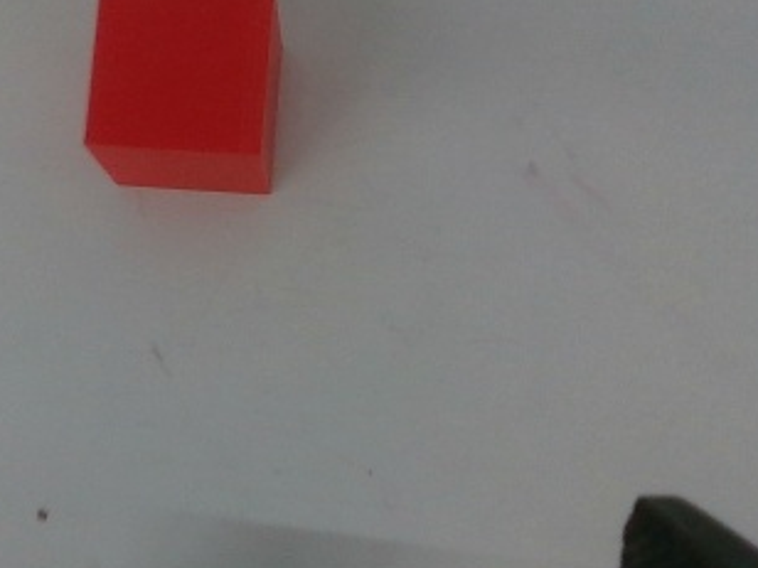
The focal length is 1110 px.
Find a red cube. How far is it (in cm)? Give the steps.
Pixel: (183, 94)
Endpoints: (92, 76), (276, 88)
Apparent size = √((276 - 92)² + (88 - 76)²) = 184 px
True size ≈ 5.0 cm
Depth = focal length · true size / apparent size = 1110 · 5.0 / 184 = 30.2 cm
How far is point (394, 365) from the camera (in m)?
0.340
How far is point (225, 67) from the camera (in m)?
0.301
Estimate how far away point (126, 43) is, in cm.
30.3
